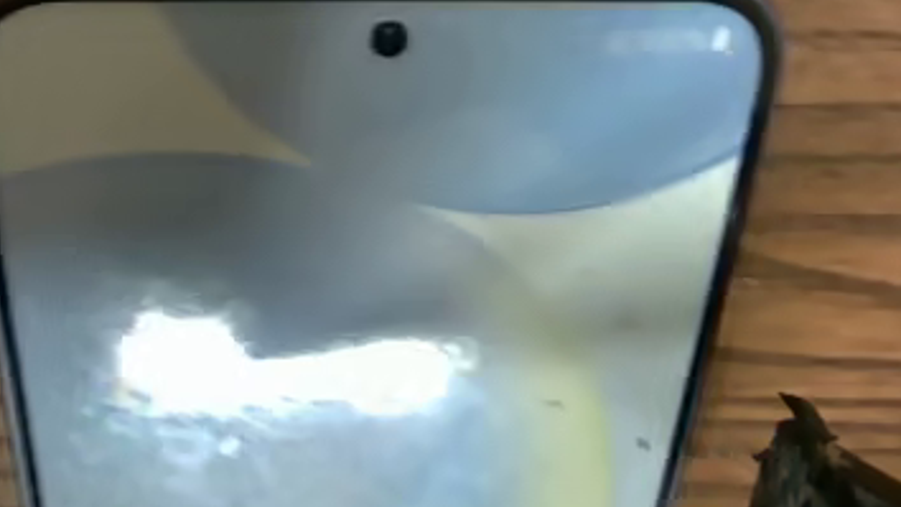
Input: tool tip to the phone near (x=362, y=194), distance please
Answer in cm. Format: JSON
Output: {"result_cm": 3.4}
